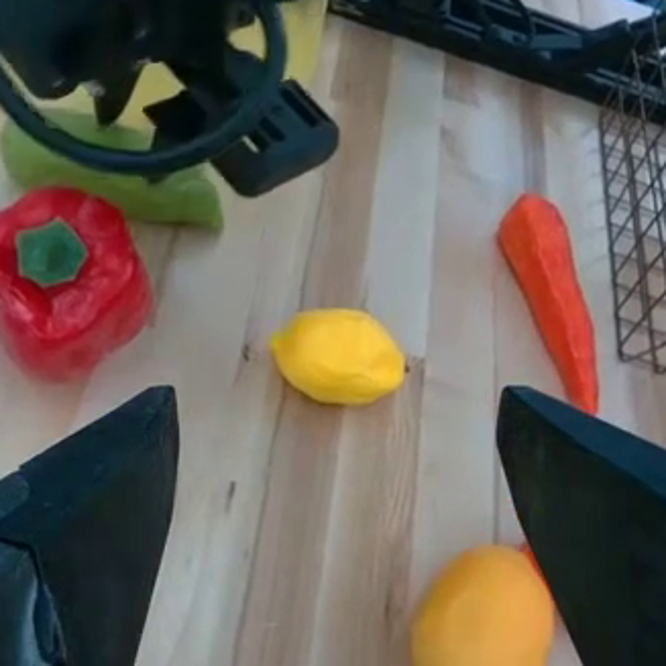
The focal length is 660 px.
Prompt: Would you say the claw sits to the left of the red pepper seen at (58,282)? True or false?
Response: false

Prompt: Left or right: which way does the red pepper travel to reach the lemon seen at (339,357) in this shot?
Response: right

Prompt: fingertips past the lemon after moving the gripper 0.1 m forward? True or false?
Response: false

